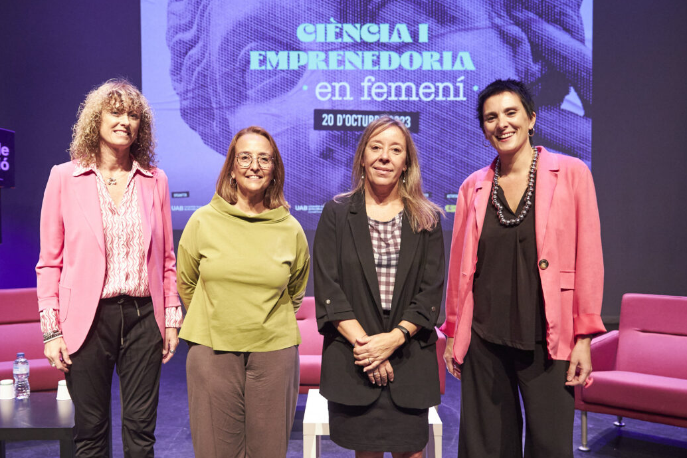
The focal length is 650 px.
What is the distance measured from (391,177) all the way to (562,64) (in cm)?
570

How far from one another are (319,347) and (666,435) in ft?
7.25

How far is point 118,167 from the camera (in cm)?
235

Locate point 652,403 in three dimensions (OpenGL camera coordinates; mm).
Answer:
(1614, -915, -3383)

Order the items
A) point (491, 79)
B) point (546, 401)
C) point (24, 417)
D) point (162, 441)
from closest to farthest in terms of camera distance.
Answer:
point (546, 401) → point (24, 417) → point (162, 441) → point (491, 79)

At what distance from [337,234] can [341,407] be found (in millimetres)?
575

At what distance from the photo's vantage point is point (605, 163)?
7.45 meters

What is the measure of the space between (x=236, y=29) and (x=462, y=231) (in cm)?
555

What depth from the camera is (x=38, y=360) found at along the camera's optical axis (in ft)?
12.9

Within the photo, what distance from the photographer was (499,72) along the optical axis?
7118 mm

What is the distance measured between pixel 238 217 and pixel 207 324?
0.38m

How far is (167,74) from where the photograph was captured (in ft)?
23.2

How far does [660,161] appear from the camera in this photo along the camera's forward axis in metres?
7.47

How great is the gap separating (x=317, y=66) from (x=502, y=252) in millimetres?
5357

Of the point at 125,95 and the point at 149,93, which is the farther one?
the point at 149,93

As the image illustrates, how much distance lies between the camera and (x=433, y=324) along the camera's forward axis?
2.11 m

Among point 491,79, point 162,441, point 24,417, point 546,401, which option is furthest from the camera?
point 491,79

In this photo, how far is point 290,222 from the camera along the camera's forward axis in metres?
2.31

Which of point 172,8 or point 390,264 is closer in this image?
point 390,264

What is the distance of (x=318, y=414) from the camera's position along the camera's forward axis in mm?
2833

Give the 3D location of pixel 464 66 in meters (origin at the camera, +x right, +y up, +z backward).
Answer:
(1.28, 1.72, -7.06)

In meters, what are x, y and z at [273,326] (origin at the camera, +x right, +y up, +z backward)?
(-0.24, -0.33, -2.19)

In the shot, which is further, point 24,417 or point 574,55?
point 574,55
